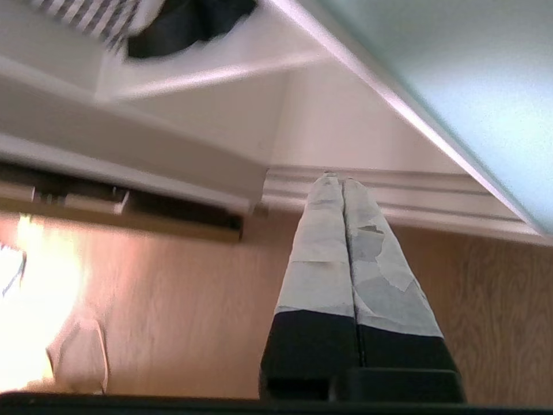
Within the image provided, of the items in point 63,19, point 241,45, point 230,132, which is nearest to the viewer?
point 241,45

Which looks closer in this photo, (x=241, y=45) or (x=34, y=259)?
(x=241, y=45)

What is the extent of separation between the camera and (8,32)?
1.999ft

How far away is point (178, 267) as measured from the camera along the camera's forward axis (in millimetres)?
1366

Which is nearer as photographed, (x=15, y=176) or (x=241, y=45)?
(x=241, y=45)

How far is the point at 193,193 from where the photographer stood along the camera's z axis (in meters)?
0.892

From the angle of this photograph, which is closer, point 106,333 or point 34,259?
point 106,333

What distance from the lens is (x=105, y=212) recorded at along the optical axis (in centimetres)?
85.6

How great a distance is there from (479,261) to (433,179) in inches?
7.32

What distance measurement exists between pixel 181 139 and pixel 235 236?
1.278 feet

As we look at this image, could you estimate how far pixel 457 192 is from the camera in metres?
0.691

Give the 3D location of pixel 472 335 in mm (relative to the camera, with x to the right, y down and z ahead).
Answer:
(381, 250, 694)

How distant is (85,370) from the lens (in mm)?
1707

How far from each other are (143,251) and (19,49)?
1023 millimetres

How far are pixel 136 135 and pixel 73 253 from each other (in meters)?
1.515

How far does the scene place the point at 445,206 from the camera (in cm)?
70.1

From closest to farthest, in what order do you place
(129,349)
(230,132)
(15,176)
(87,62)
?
(87,62) < (15,176) < (230,132) < (129,349)

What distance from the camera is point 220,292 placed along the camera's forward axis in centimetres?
118.7

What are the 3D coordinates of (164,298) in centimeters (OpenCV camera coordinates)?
(-40.2, 33.0, 139.0)

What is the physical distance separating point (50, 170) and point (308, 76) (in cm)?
65.1

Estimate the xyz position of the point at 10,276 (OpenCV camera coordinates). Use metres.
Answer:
(-1.774, 0.466, 2.628)

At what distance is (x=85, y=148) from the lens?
0.717 metres

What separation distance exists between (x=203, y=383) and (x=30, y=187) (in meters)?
0.741
